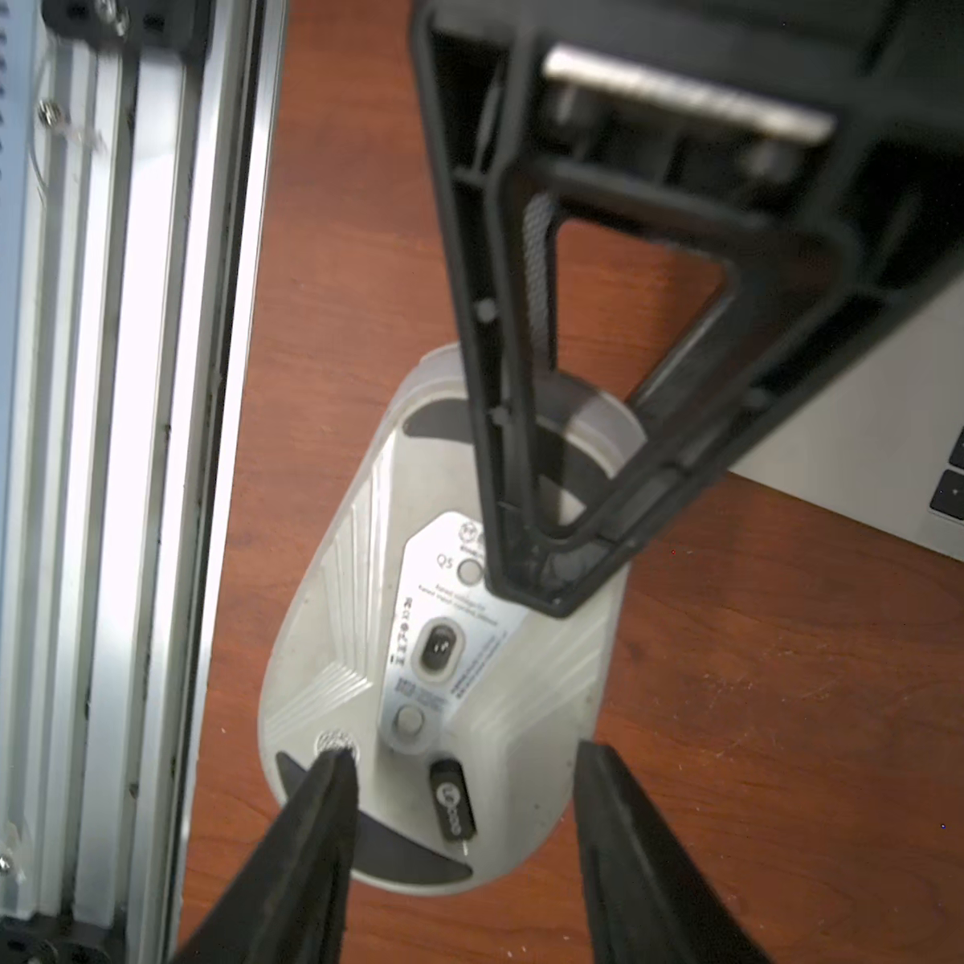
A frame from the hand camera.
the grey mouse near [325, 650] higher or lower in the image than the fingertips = Higher.
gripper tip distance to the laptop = 237 mm.
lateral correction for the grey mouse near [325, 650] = 28 mm to the left.
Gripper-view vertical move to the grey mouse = Up.
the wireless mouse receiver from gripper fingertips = 9 mm.
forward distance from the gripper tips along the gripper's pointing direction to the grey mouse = 14 mm.
